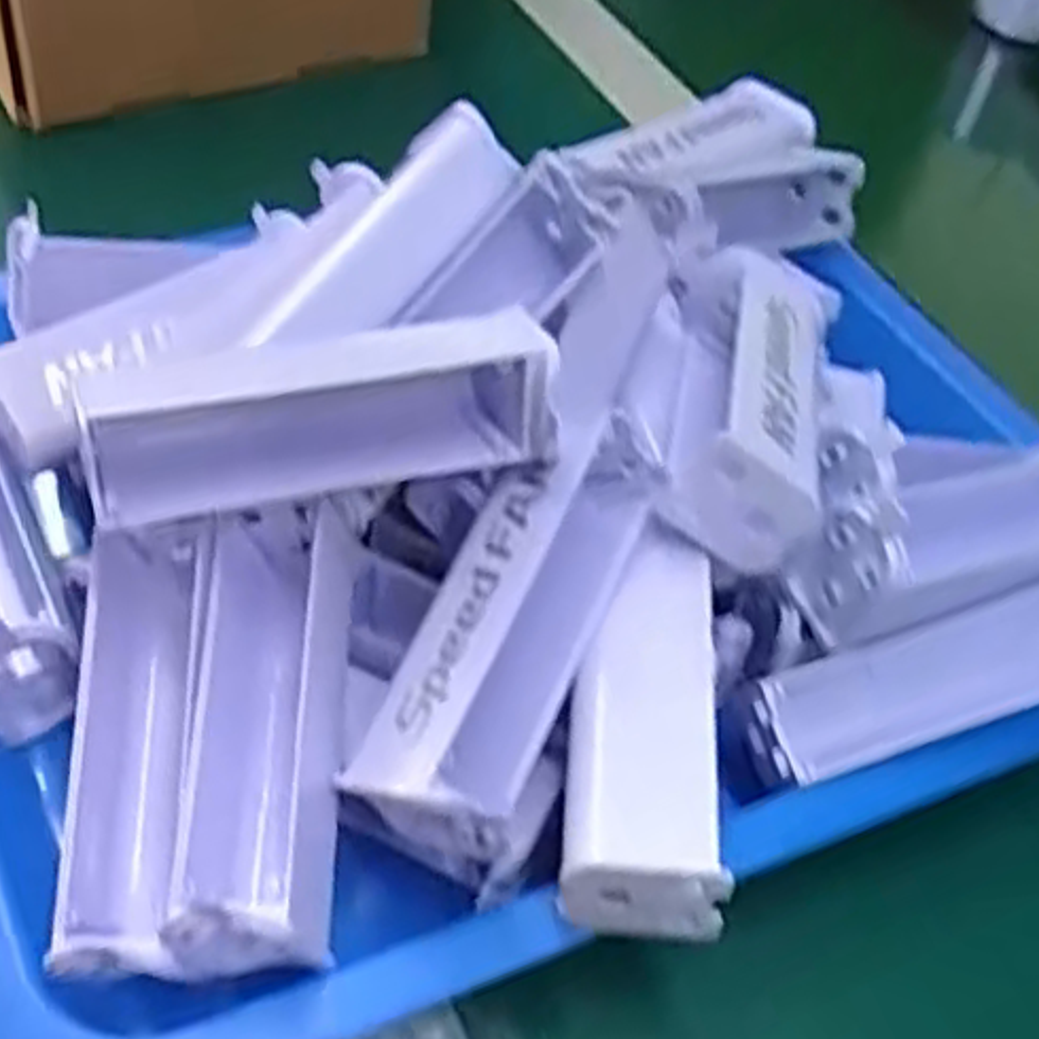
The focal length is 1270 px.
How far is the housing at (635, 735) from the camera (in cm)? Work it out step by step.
Endpoints: (648, 531), (648, 938)
Real span ≈ 9.0 cm
Span in the image = 938 - 531 = 407 px
Depth = focal length × real span / span in the image = 1270 × 9.0 / 407 = 28.1 cm
